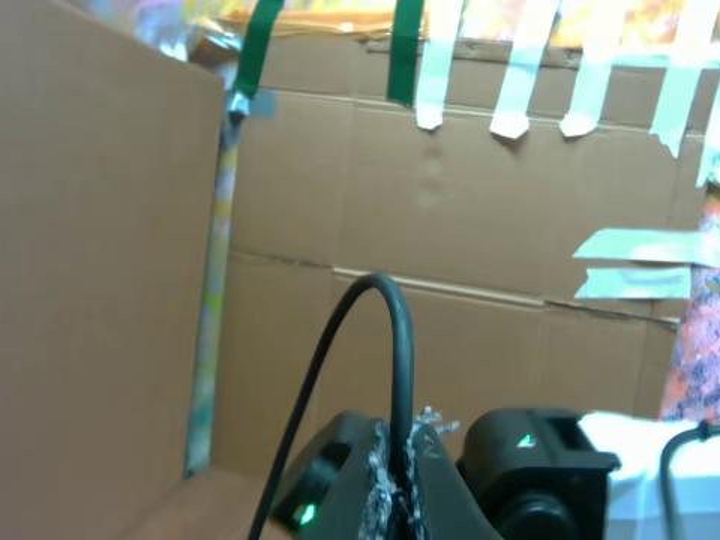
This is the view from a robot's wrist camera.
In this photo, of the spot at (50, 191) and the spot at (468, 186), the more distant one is the spot at (468, 186).
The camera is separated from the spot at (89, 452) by 71.5 cm.
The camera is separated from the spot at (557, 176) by 78.3 cm.
